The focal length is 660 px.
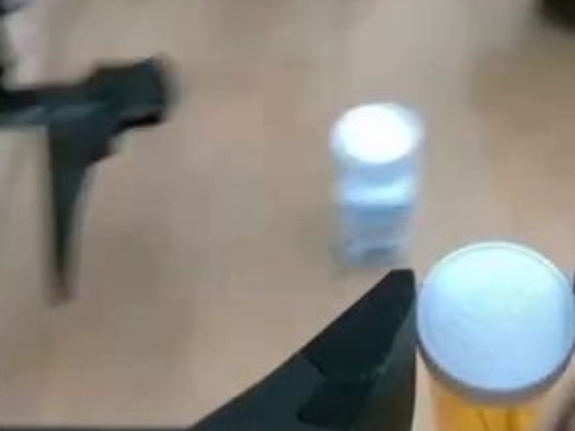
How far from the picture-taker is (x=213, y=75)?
466 mm

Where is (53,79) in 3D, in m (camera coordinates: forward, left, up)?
(0.470, 0.150, 0.090)

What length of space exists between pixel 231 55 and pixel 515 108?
203 millimetres

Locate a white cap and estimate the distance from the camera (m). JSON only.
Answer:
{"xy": [490, 345], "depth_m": 0.096}

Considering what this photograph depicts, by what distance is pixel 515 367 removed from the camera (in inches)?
3.66

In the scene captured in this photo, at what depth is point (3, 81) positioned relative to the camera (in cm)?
29.0

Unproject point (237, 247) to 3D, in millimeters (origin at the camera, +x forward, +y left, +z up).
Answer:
(380, 25, -18)

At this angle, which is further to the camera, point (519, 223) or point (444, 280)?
point (519, 223)

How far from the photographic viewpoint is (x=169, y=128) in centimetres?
43.8

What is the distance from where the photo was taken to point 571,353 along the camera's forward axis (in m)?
0.094

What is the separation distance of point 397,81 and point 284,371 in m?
0.404

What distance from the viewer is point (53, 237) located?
296 mm

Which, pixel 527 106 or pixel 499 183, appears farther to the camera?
pixel 527 106

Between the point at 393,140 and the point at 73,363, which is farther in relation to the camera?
the point at 73,363

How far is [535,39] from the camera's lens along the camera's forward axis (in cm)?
47.2

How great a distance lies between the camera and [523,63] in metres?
0.458

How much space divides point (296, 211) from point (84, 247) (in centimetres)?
11.5

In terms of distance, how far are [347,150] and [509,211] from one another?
130mm
